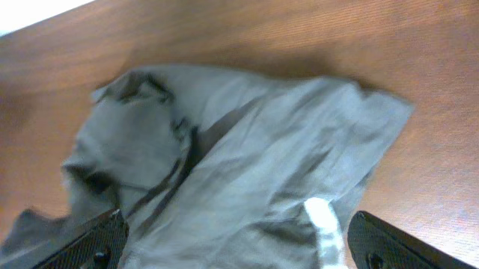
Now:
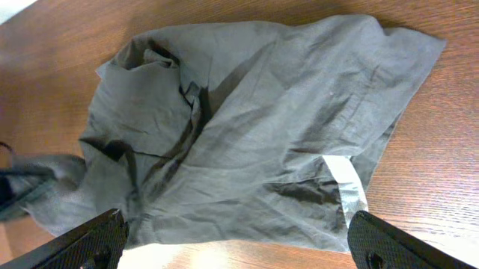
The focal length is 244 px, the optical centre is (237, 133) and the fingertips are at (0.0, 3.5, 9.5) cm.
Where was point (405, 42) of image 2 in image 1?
[378, 105]
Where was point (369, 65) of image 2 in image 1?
[347, 123]
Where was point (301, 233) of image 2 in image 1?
out of view
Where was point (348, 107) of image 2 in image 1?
[328, 159]
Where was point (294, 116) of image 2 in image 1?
[280, 164]
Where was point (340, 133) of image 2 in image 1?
[321, 182]
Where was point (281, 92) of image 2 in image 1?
[269, 143]
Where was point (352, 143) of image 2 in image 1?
[331, 192]
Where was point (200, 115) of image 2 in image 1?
[190, 151]
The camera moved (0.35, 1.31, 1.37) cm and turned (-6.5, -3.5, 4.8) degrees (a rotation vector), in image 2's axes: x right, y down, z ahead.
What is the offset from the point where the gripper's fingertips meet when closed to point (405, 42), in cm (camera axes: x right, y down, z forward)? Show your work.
In image 1: (378, 105)
Lens distortion: small
With the camera's turn undone = (378, 105) rotated by (6.5, 3.5, -4.8) degrees = (398, 62)
Shift in y = 62 − 42 = 20 px
Pixels from centre = 62 − 133 = -71 px
Depth = (focal length × move down − pixels from centre × move ahead) / shift = (244 × 1.31 − (-71) × 1.37) / 20 = (319.64 − (-97.27)) / 20 = 416.91 / 20 = 20.8 cm
Right of the camera ≈ 14.5 cm
Down from the camera ≈ -7.9 cm
Offset = (right, down, depth) − fingertips = (14.5, -7.9, 20.8) − (0.0, 3.5, 9.5) = (14.5, -11.4, 11.3) cm
Between the fingers? no
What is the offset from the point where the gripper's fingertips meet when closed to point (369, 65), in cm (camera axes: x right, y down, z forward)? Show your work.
In image 1: (347, 123)
Lens distortion: small
With the camera's turn undone = (347, 123) rotated by (6.5, 3.5, -4.8) degrees = (365, 84)
Shift in y = 84 − 65 = 19 px
Pixels from centre = 84 − 133 = -49 px
Depth = (focal length × move down − pixels from centre × move ahead) / shift = (244 × 1.31 − (-49) × 1.37) / 19 = (319.64 − (-67.13)) / 19 = 386.77 / 19 = 20.4 cm
Right of the camera ≈ 11.2 cm
Down from the camera ≈ -5.8 cm
Offset = (right, down, depth) − fingertips = (11.2, -5.8, 20.4) − (0.0, 3.5, 9.5) = (11.2, -9.3, 10.9) cm
Between the fingers? no
